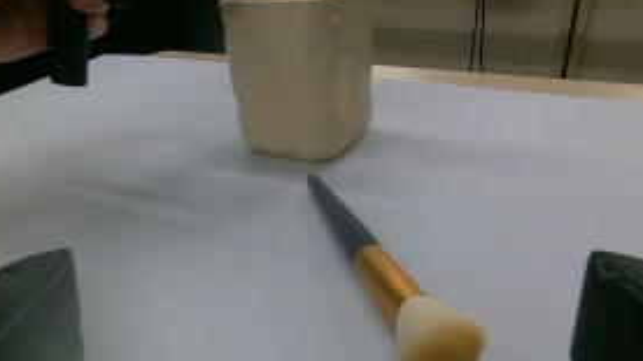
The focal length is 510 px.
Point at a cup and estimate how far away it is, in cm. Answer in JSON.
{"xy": [299, 33], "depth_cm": 30.0}
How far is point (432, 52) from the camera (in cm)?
149.9
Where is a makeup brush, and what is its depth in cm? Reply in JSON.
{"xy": [439, 334], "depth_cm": 17.9}
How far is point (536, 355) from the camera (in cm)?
19.8
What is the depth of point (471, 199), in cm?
29.5
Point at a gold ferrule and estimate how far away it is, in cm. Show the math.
Location: (390, 285)
Edges: (370, 293), (403, 271)
Span in pixels = √((403 − 370)² + (293 − 271)²) = 40 px
Physical span ≈ 1.8 cm
Distance from the camera = focal length × physical span / span in pixels = 510 × 1.8 / 40 = 22.9 cm
